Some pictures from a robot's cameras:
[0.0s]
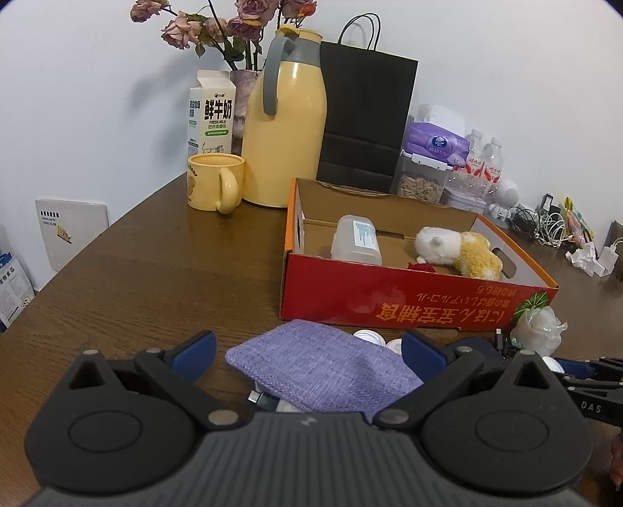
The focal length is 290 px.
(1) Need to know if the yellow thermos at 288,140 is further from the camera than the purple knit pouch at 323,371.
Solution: yes
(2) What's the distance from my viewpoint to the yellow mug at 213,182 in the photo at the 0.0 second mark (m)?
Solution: 0.410 m
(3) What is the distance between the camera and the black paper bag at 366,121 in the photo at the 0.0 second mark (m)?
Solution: 0.537 m
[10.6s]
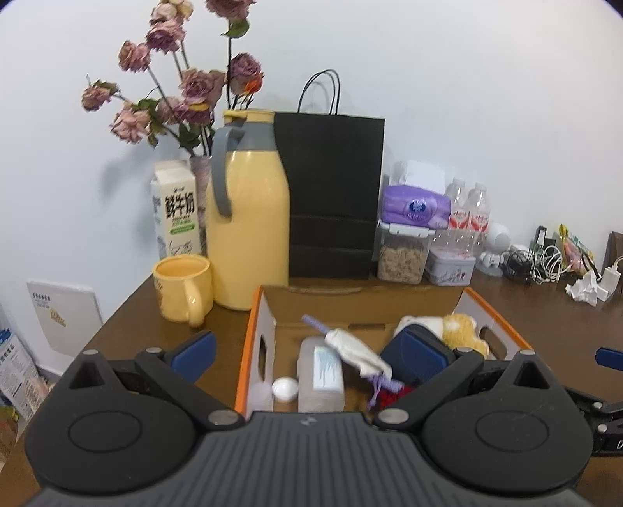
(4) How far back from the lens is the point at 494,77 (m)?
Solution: 0.523 m
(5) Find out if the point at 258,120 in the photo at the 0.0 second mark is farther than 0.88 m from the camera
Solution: no
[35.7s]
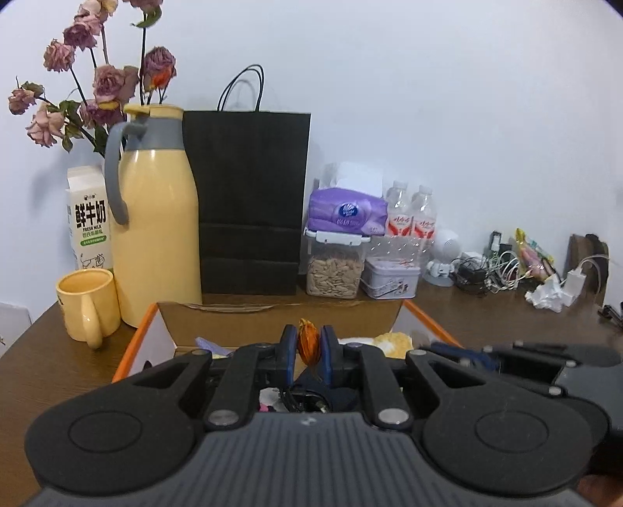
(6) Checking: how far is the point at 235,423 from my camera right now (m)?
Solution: 0.057 m
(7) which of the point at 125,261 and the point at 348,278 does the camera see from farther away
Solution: the point at 348,278
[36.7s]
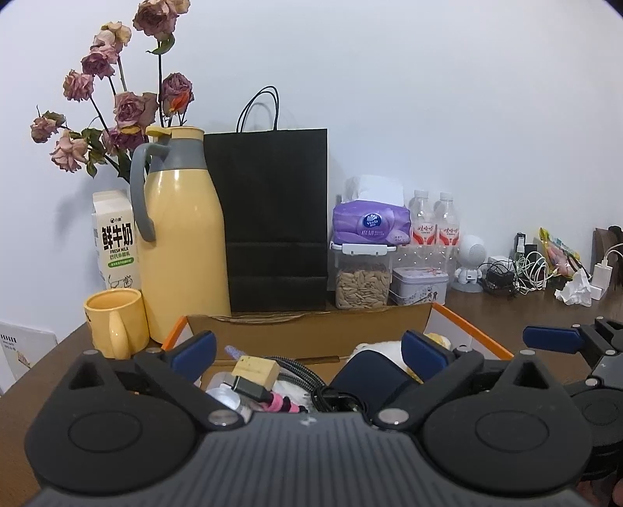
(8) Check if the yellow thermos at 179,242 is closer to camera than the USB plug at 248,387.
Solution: no
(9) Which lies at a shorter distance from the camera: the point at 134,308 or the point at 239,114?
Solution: the point at 134,308
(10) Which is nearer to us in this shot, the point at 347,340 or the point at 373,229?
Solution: the point at 347,340
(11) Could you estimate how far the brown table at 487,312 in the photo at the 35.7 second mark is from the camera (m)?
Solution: 0.514 m
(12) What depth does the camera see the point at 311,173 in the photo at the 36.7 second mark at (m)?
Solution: 0.482 m
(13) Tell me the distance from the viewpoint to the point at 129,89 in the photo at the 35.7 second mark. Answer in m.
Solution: 0.318 m
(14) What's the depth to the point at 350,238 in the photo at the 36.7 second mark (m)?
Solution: 0.496 m
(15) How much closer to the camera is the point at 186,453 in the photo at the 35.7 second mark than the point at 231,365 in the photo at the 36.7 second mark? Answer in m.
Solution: 0.294 m
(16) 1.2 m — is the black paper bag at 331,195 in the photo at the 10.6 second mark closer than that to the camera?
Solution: yes
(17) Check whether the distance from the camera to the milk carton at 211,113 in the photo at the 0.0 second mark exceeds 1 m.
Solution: no
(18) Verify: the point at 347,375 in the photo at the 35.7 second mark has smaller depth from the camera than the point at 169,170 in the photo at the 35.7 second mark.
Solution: yes
